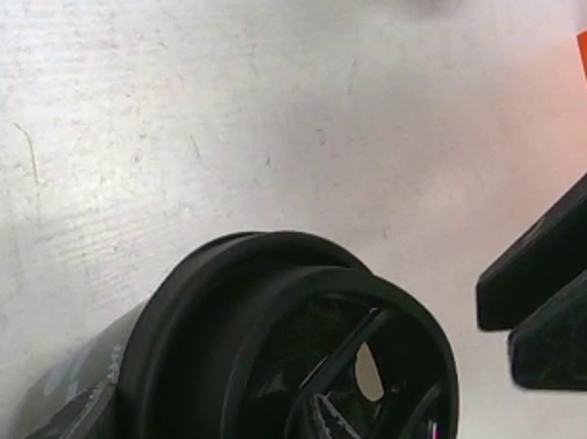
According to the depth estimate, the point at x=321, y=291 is 148 millimeters from the camera.
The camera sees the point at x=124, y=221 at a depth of 256 millimeters.
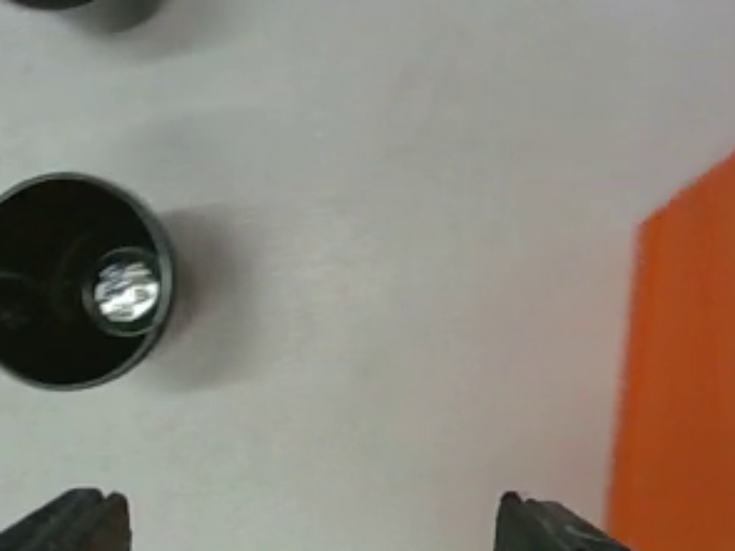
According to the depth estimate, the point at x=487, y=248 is 490 millimeters from the camera.
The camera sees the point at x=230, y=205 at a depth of 495 millimeters.
